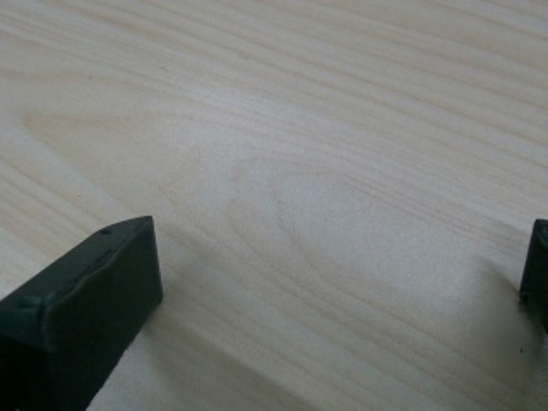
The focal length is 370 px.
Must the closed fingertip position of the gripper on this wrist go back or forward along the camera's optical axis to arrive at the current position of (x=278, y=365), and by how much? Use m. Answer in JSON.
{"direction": "back", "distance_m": 0.019}

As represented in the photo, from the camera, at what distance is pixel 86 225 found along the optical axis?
0.114 m

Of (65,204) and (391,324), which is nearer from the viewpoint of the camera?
(391,324)

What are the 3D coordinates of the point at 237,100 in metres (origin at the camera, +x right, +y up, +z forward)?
(-0.012, 0.036, 0.130)

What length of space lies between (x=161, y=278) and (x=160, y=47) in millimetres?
90

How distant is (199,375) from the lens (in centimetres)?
9.3

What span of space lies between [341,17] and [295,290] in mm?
110

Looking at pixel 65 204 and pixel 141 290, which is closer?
pixel 141 290

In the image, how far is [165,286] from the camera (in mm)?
104

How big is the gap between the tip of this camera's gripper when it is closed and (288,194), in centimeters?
1.7

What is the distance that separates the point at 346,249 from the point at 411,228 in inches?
0.79

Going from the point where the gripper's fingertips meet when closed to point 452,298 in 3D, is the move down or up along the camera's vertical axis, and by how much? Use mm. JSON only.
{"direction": "down", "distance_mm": 18}

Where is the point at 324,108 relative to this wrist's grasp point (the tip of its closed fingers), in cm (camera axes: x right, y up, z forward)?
(-0.1, 3.9, 1.5)

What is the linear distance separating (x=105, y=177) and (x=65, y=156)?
0.65 inches

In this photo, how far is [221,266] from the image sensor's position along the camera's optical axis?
105 millimetres

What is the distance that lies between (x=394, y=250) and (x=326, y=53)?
79mm

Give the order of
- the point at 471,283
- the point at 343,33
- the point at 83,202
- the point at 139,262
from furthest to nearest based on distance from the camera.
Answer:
the point at 343,33 → the point at 83,202 → the point at 471,283 → the point at 139,262

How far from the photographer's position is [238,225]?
110mm

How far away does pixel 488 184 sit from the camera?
0.357 feet

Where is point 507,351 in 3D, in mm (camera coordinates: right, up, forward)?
(59, -37, 88)

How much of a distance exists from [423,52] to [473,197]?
62 millimetres

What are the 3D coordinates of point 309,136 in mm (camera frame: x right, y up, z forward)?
(12, 23, 121)

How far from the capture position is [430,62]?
5.19 inches

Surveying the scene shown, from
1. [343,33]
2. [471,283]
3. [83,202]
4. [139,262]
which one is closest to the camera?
[139,262]

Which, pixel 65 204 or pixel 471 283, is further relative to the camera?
pixel 65 204

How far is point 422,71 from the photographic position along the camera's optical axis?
0.428 feet

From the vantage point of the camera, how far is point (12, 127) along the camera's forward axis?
0.432 feet
